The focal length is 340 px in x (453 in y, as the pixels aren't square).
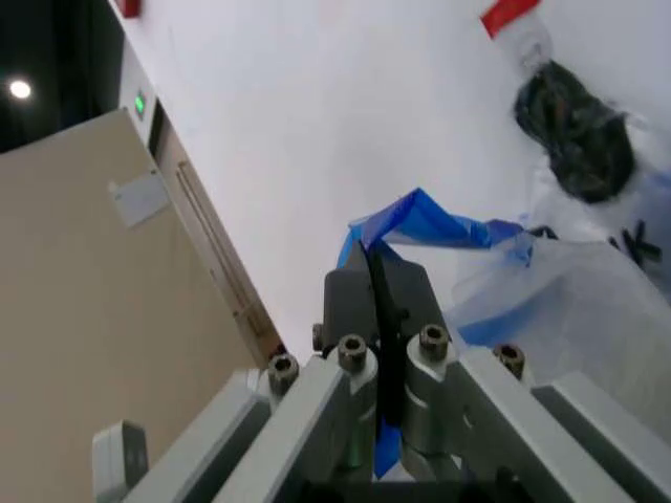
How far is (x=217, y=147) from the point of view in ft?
2.646

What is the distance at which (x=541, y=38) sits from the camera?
36.8 cm

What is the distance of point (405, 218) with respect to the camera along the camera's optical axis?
0.145 metres

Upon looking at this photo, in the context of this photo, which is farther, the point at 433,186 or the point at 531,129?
the point at 433,186

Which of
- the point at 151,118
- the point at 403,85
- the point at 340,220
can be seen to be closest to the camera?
the point at 403,85

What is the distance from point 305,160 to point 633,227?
0.488 meters

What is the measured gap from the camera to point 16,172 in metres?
1.667

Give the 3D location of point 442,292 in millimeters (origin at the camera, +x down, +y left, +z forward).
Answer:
(49, -179, 552)

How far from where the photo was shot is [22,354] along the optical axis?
1.555 metres

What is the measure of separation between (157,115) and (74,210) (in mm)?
1494

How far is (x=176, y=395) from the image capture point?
5.992 feet

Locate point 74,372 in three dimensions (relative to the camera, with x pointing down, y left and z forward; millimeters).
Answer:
(438, 1254, 1631)

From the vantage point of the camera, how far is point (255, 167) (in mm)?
749

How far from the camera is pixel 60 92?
11.364 feet

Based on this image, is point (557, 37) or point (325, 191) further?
point (325, 191)

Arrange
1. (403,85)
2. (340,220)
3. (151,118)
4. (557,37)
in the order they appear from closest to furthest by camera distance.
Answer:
(557,37)
(403,85)
(340,220)
(151,118)

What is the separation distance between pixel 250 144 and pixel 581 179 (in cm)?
59.2

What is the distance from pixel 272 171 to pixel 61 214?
63.42 inches

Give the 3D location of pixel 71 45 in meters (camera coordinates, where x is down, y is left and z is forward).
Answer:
(-1.489, 2.506, 3.225)

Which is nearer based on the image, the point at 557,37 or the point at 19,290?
the point at 557,37

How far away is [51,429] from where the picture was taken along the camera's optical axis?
1.556 meters

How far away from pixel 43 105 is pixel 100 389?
9.881 feet

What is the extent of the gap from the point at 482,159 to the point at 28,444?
2036 mm
